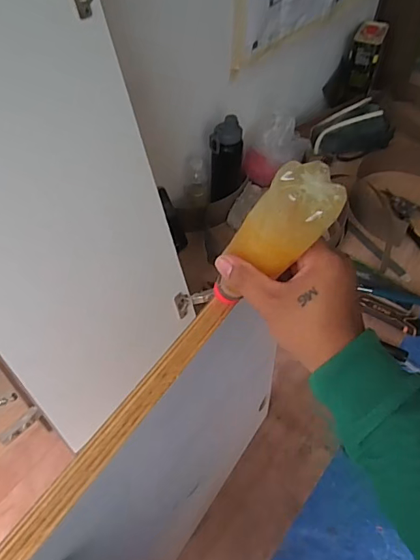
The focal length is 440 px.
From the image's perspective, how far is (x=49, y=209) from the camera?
0.62 meters

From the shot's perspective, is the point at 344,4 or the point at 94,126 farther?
the point at 344,4

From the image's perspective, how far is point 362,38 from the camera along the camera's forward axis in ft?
4.62

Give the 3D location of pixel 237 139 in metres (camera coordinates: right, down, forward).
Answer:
(0.064, -0.336, 1.045)

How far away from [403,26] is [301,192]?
1561mm

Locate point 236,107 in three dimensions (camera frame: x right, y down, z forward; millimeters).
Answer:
(68, -443, 1121)

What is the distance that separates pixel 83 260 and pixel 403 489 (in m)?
0.51

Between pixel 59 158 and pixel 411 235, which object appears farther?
pixel 411 235

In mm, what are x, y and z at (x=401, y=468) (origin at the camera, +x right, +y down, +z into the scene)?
(134, 132, 311)

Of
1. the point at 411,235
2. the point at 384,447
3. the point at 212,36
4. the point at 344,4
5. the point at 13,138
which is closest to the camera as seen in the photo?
the point at 384,447

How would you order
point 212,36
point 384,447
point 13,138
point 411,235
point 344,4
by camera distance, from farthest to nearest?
point 344,4
point 411,235
point 212,36
point 13,138
point 384,447

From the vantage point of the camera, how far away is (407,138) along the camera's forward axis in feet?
4.67

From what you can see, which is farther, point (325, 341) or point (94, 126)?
point (94, 126)

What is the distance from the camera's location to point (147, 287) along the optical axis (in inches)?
27.56

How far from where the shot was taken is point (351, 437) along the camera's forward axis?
13.07 inches

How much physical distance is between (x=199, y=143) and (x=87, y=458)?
906mm

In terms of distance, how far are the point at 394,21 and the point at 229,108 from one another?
2.740 feet

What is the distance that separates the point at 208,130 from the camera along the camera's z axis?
1098 millimetres

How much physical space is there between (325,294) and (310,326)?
0.03 metres

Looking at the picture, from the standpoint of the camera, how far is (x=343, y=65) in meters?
1.47

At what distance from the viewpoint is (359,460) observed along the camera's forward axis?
33.3 centimetres

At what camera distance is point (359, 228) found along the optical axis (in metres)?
1.14

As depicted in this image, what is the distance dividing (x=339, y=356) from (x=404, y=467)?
85 millimetres
